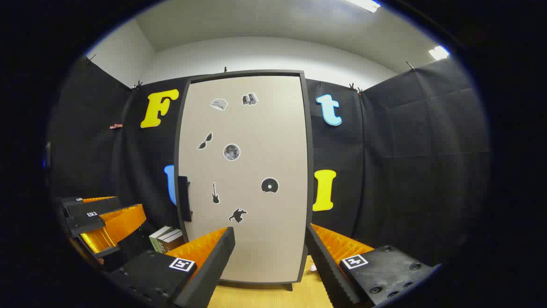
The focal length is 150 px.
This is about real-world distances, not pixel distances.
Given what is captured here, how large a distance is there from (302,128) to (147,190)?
1.078m

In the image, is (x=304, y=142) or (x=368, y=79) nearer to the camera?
(x=304, y=142)

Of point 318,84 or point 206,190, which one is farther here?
point 318,84

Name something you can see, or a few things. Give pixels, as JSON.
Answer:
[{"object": "light wood-grain table", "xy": [266, 303]}]

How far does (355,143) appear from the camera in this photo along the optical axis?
38.80 inches

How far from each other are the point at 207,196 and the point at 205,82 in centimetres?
42.1

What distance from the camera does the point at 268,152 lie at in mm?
393

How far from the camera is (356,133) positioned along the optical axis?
98.1cm

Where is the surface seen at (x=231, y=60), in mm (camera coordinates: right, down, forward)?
(-378, -995, 1109)

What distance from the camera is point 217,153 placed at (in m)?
0.388

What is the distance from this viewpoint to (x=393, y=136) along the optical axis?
2.238ft

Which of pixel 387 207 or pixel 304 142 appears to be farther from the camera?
pixel 387 207

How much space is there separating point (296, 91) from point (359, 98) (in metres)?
0.865

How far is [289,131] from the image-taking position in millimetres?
401

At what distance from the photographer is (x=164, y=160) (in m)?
0.805

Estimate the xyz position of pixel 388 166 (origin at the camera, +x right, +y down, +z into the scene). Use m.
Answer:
(0.690, 0.077, 0.700)

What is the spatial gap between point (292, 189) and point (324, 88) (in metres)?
1.151

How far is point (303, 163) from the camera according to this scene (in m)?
0.387
